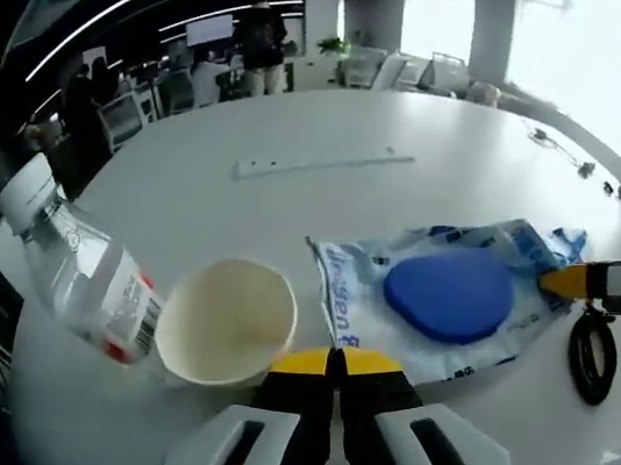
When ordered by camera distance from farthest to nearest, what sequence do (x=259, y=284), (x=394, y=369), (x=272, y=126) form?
1. (x=272, y=126)
2. (x=259, y=284)
3. (x=394, y=369)

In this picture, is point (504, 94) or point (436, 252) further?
point (504, 94)

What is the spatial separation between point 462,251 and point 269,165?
0.984 ft

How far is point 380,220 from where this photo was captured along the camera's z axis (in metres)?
0.27

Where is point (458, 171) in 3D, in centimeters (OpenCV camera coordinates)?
(24.9, -10.7, 35.5)

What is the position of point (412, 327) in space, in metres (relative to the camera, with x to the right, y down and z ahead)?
(0.063, 0.059, 0.136)

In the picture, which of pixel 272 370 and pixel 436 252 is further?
pixel 436 252

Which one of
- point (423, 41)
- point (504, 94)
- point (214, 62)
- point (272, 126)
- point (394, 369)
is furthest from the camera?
point (423, 41)

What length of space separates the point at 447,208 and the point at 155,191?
1.466 feet

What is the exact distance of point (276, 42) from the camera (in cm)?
186.3

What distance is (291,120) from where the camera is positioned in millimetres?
539

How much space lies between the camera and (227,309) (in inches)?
5.53

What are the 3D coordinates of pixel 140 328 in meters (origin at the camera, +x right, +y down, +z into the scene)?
(-0.091, 0.048, 0.100)

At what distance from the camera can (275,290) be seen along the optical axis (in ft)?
0.43

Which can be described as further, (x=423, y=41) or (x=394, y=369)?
(x=423, y=41)

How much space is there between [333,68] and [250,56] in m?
1.12

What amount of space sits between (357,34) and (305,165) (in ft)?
18.08

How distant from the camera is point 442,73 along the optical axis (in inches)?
60.37

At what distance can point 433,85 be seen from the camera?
1.59m

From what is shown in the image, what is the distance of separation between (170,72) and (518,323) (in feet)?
11.17

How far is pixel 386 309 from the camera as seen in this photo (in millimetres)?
148

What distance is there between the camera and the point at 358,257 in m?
0.17

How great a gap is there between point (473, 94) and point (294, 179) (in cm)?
204.9
